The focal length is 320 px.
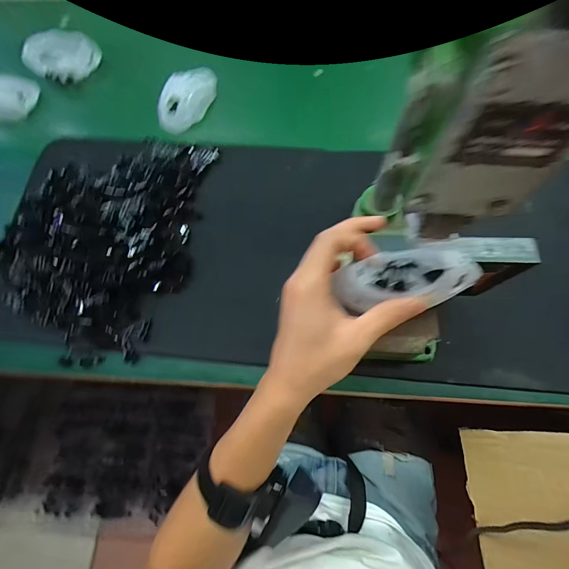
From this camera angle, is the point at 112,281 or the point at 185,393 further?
the point at 185,393

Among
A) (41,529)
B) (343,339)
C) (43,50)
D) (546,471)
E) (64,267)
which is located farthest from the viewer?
(41,529)

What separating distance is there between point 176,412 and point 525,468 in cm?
92.2

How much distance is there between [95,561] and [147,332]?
0.970 meters

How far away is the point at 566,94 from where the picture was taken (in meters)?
0.103

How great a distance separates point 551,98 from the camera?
4.13 inches

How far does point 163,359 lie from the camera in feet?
1.170

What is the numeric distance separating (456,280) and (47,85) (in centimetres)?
67.7

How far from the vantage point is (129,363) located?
355 millimetres

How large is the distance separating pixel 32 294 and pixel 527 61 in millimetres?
471

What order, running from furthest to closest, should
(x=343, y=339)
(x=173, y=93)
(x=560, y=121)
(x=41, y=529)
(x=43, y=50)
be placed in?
1. (x=41, y=529)
2. (x=43, y=50)
3. (x=173, y=93)
4. (x=343, y=339)
5. (x=560, y=121)

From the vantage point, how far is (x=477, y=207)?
0.161m

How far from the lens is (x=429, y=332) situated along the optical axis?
326 millimetres

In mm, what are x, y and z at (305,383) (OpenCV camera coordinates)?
(15, 70, 222)

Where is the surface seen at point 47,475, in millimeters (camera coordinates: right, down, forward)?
(-676, 543, 897)

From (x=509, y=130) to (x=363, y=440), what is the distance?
1.572 ft

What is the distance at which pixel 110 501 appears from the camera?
88.5 centimetres

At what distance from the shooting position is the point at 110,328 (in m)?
0.360

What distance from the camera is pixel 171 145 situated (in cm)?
44.2

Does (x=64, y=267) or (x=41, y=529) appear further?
(x=41, y=529)

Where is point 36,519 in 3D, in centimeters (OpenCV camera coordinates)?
(-68.2, 64.6, 86.7)

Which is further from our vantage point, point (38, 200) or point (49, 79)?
point (49, 79)

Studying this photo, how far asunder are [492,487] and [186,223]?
17.99 inches
